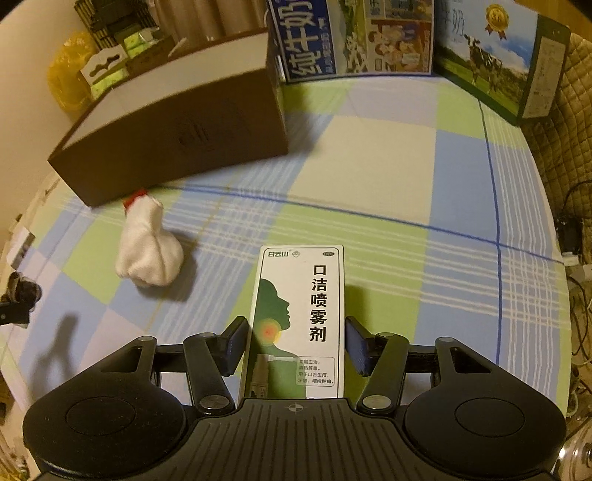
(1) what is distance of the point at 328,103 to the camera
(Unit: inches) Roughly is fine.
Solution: 15 inches
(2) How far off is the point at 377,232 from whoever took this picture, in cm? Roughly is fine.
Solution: 25 centimetres
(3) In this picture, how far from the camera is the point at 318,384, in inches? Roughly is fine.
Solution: 5 inches
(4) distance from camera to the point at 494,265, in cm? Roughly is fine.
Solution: 21 centimetres
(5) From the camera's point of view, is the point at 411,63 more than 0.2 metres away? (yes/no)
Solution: yes
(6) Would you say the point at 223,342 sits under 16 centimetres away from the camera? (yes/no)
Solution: yes
